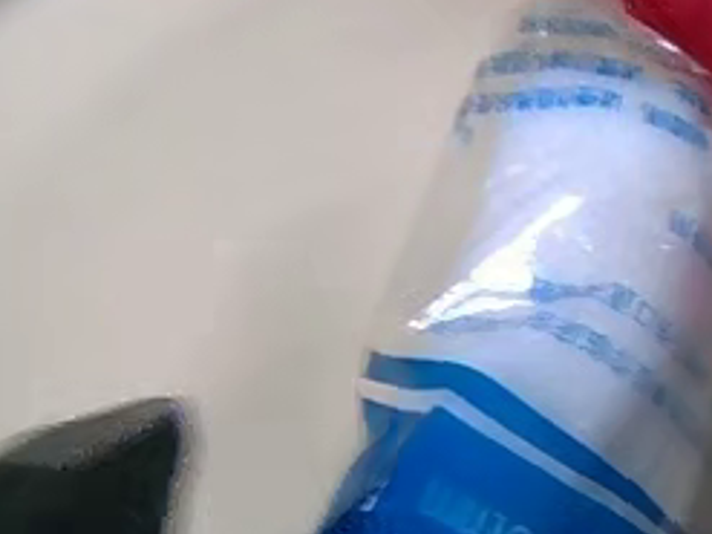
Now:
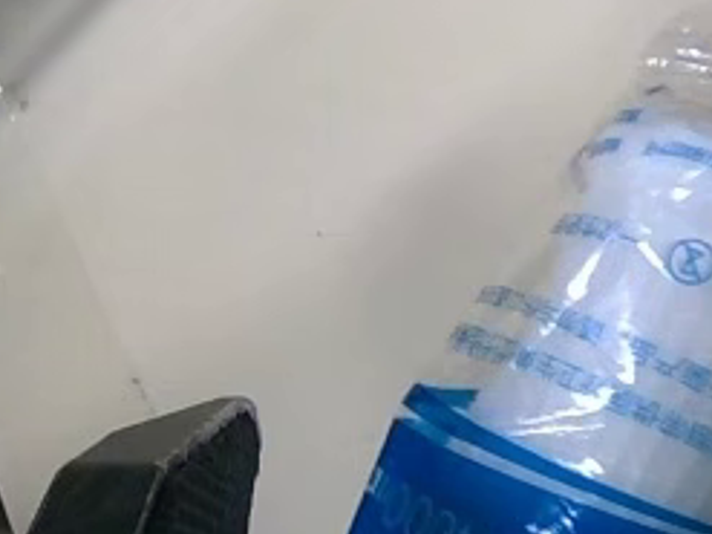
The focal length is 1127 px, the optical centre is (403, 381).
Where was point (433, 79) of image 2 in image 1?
[149, 296]
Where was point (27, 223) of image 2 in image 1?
out of view
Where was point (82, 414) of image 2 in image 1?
out of view
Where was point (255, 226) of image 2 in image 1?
out of view
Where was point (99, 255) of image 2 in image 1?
out of view
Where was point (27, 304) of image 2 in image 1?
out of view
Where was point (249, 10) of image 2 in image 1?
out of view
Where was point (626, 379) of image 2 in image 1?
moved
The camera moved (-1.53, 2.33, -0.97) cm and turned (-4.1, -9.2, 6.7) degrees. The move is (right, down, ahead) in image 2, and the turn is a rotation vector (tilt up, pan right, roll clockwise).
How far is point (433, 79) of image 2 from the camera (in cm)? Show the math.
Match in image 1: (149, 296)
Lens distortion: small
Without the rotation = (149, 296) rotated by (4.1, 9.2, -6.7) degrees = (320, 237)
Shift in y = 237 - 79 = 158 px
Pixels from centre = 237 - 381 = -144 px
Depth = (focal length * move down - pixels from centre * move ahead) / shift = (1127 * 2.33 - (-144) * (-0.97)) / 158 = (2625.91 - 139.68) / 158 = 2486.23 / 158 = 15.7 cm
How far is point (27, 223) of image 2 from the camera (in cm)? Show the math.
Match in image 1: out of view, so can't triangulate
Depth by eye: about 18.6 cm
